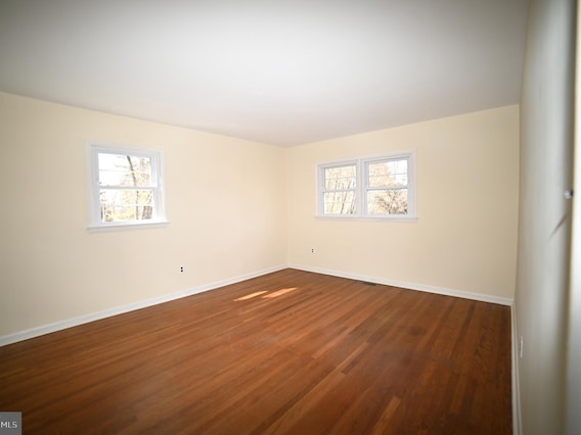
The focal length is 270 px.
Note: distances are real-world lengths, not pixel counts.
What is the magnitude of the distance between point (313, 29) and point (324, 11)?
0.17 meters

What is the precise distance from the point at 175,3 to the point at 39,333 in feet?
11.5

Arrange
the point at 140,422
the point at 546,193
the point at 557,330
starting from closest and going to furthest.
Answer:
1. the point at 557,330
2. the point at 546,193
3. the point at 140,422

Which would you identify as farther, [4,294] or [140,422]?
[4,294]

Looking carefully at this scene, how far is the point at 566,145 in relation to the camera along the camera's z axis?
73 centimetres

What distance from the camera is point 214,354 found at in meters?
2.47

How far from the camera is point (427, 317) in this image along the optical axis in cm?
331

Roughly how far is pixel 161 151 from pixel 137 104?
0.84m

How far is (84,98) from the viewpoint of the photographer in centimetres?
286

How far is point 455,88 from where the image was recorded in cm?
296

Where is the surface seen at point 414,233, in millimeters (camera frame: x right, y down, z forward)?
(1935, 250, 4350)

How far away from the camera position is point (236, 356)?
2.44 metres

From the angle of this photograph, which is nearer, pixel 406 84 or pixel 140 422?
pixel 140 422

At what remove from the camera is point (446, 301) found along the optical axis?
3823mm

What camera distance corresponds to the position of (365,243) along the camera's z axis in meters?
4.87

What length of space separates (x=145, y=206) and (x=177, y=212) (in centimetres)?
44

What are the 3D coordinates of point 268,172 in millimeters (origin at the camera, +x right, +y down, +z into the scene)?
(-460, -927, 5532)

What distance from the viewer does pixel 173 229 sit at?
4011mm

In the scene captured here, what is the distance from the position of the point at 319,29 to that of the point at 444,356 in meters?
2.83

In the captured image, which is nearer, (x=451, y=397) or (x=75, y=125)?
(x=451, y=397)

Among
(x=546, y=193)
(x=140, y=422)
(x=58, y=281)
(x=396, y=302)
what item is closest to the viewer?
(x=546, y=193)

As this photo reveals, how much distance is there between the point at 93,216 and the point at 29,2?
233 centimetres

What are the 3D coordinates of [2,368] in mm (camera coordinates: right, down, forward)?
(-2507, 1313, 2247)
